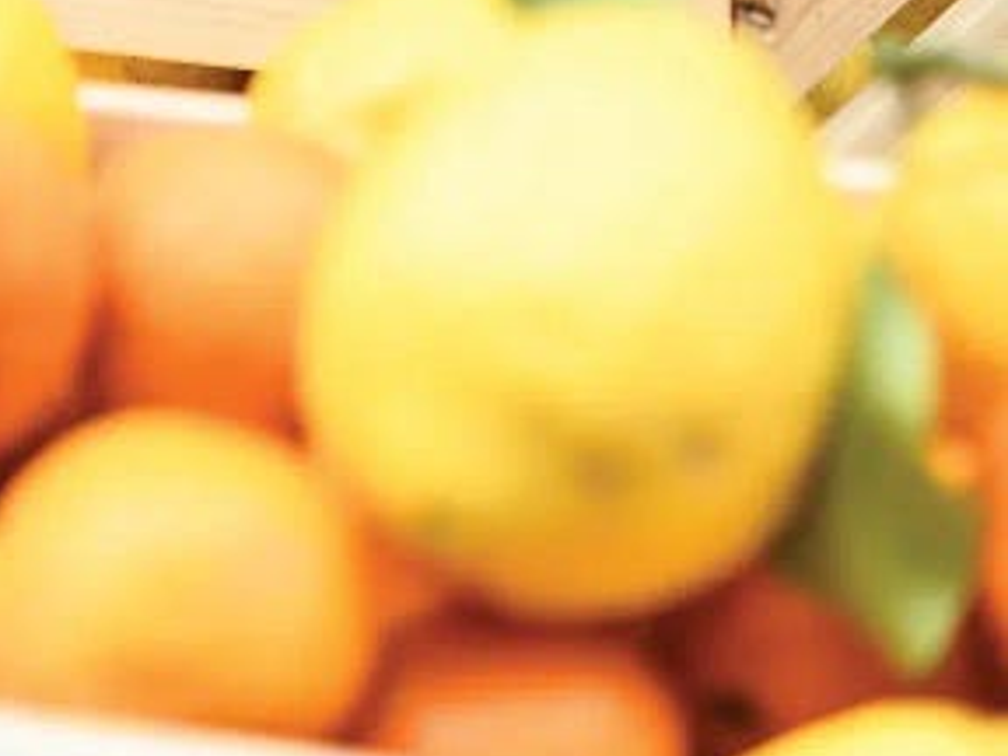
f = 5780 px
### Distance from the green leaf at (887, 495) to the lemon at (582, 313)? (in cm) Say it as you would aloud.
Six centimetres.

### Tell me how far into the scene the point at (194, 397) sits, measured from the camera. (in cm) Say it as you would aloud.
Eighty-seven centimetres.

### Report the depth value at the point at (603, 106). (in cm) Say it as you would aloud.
Eighty-two centimetres.

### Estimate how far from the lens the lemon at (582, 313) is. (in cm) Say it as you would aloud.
Eighty centimetres.

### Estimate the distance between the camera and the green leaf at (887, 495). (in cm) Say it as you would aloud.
Eighty-three centimetres.

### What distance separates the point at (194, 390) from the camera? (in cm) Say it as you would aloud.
Eighty-seven centimetres.

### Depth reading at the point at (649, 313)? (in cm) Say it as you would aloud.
Eighty centimetres.

